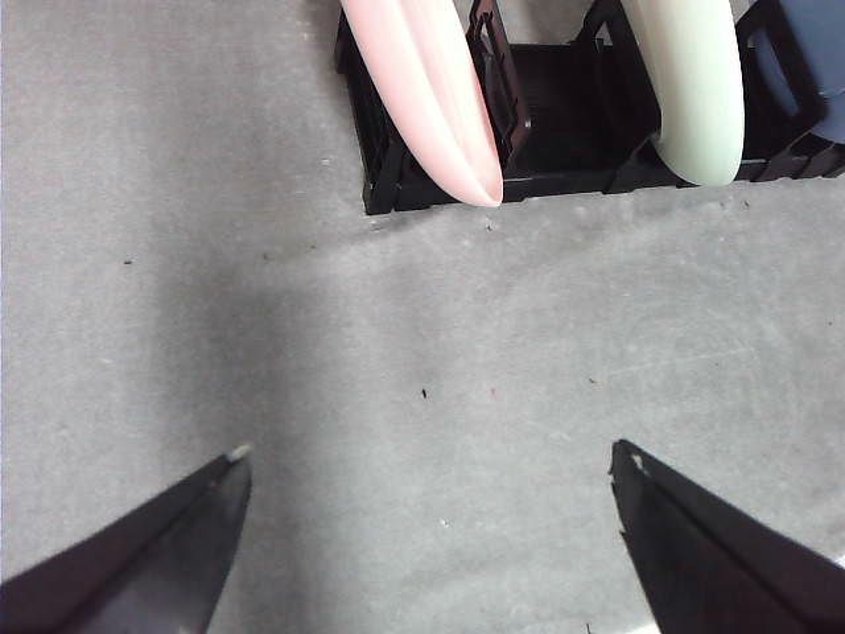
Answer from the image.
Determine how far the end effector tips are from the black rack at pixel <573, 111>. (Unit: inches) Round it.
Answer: Something like 14 in.
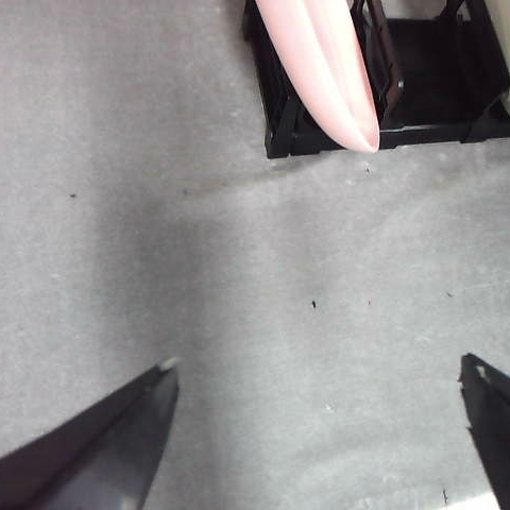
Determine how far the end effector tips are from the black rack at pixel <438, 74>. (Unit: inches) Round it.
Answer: Something like 14 in.
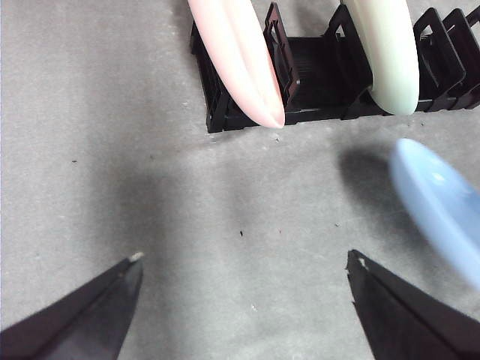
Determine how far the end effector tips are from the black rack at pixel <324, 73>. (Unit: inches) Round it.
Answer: Something like 14 in.
